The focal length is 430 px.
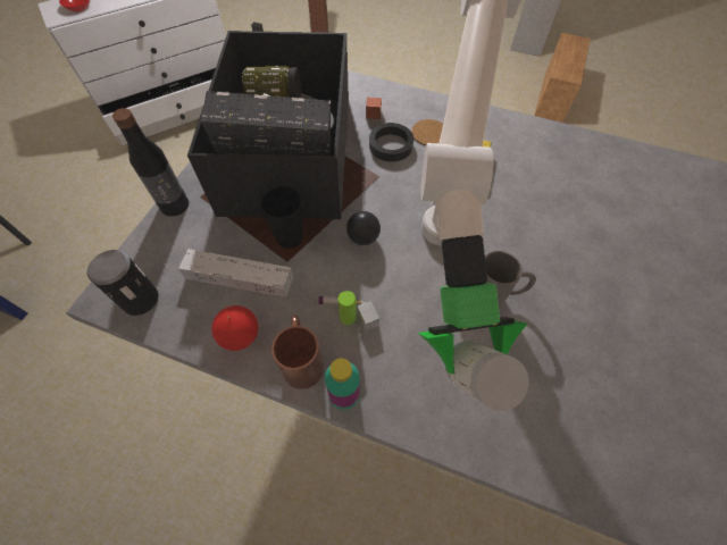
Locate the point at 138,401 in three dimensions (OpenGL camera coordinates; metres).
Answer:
(-0.858, -0.490, -1.620)

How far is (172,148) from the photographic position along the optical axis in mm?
2312

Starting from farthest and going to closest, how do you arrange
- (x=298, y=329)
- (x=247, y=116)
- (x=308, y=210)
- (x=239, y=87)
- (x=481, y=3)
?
(x=239, y=87), (x=308, y=210), (x=247, y=116), (x=298, y=329), (x=481, y=3)

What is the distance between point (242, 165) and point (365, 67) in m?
2.235

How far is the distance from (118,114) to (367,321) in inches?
21.12

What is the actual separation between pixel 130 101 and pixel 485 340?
7.772 feet

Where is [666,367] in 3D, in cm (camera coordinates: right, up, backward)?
(51.4, -16.1, -72.4)

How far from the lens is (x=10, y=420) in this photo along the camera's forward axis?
1582 mm

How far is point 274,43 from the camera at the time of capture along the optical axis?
3.112 feet

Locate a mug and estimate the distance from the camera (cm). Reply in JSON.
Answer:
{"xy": [298, 353], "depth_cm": 72.9}

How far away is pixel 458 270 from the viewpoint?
1.499 ft

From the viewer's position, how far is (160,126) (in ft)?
7.683

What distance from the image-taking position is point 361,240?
31.76 inches

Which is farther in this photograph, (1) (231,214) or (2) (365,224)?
(1) (231,214)

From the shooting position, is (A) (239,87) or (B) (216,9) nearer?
(A) (239,87)

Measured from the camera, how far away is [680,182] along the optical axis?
3.080 feet

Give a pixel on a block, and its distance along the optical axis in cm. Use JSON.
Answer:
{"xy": [368, 316], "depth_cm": 73.6}

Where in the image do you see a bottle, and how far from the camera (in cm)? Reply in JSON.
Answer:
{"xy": [489, 376], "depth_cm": 41.5}

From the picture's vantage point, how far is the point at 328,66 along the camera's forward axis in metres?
0.992

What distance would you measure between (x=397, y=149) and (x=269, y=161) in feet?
1.072
